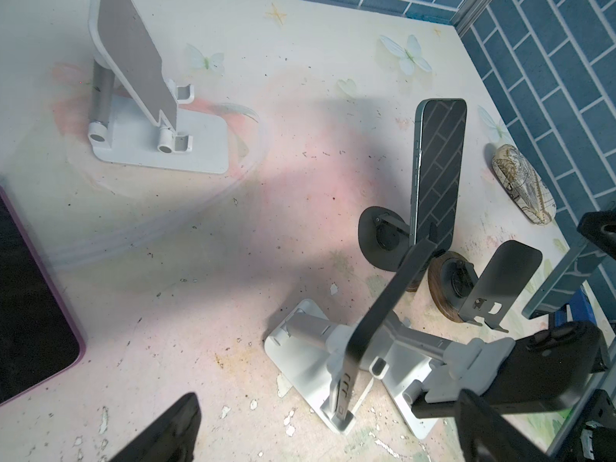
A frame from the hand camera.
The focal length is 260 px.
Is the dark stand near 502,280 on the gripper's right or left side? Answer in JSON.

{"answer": "right"}

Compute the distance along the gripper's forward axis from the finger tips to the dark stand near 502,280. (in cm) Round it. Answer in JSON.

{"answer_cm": 19}

